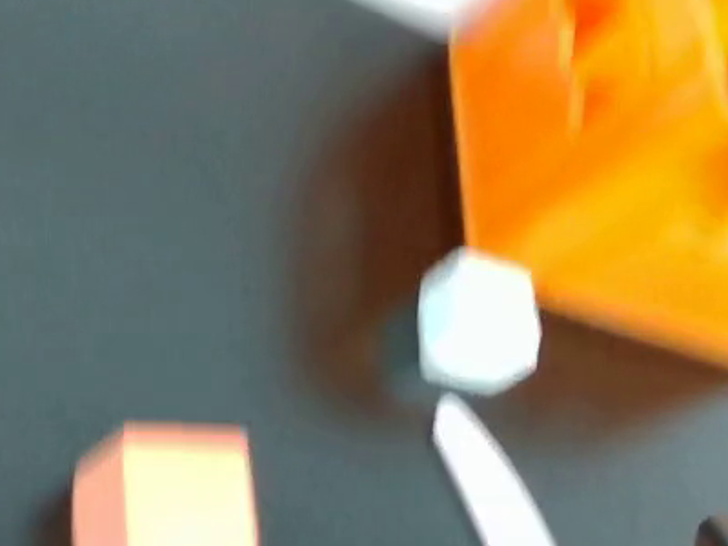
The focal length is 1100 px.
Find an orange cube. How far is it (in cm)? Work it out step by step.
Location: (164, 505)
Edge pixels: (74, 518), (254, 512)
Size in pixels = √((254 - 74)² + (518 - 512)²) = 180 px
Actual size ≈ 5.3 cm
Depth = focal length · actual size / size in pixels = 1100 · 5.3 / 180 = 32.4 cm
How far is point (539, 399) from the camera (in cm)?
46.5
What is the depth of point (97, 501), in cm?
31.3
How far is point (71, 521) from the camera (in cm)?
32.5
